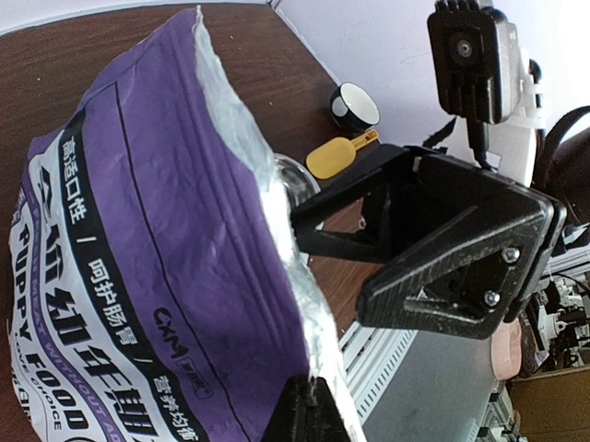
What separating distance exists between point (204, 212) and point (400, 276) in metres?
0.063

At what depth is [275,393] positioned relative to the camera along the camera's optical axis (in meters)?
0.097

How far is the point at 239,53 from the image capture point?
0.538 m

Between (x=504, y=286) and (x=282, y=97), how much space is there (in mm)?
550

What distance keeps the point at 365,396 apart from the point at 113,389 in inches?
15.88

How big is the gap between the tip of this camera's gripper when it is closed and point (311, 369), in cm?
1.6

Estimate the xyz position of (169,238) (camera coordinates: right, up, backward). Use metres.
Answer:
(-0.047, -0.003, -0.101)

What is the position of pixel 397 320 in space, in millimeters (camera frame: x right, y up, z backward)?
(30, -29, -92)

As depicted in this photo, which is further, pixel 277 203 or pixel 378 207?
pixel 378 207

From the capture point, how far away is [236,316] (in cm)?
9.8

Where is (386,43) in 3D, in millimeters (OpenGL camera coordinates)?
(201, 447, -633)

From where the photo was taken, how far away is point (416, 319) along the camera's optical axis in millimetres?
96

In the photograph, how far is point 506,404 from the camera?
0.678 meters

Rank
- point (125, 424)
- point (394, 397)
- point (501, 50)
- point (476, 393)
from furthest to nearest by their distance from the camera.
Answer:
point (476, 393), point (394, 397), point (125, 424), point (501, 50)

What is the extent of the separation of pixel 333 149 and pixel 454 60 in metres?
0.449

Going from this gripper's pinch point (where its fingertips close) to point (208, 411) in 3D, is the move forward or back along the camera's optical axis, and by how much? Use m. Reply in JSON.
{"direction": "forward", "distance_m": 0.021}

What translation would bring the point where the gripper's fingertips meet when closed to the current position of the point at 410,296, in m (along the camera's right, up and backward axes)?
(0.034, 0.031, -0.001)

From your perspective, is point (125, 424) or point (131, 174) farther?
point (125, 424)

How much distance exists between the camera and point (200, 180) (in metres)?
0.093

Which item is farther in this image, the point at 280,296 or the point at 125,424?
the point at 125,424

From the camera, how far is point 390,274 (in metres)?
0.086

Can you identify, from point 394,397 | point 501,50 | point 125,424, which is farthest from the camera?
point 394,397

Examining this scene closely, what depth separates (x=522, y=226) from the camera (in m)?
0.090

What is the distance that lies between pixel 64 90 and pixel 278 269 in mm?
448

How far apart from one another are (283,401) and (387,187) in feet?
0.373

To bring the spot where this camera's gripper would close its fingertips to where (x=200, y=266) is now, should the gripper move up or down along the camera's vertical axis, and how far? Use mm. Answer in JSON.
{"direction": "up", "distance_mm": 41}

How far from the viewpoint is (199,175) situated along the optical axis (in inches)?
3.64
